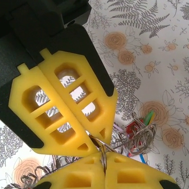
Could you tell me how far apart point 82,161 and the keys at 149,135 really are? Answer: From point 82,161 to the keys at 149,135 it is 172 millimetres.
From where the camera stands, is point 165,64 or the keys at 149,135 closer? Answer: Of point 165,64 and the keys at 149,135, the one in front from the camera's view is the keys at 149,135.
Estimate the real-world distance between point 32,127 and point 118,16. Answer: The distance of point 32,127 from point 118,16 is about 311 millimetres.
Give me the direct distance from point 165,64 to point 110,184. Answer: The estimated distance from point 110,184 to point 165,64 is 262 millimetres.
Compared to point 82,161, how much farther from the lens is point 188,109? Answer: The front-to-back separation from point 82,161 back to point 188,109 is 169 millimetres.
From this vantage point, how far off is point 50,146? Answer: Measured from the camera, point 50,146 is 89 millimetres away.
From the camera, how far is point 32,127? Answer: The distance from the camera to point 32,127 is 84 millimetres.
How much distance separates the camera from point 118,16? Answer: The range from the camera to point 118,16 is 334 millimetres.
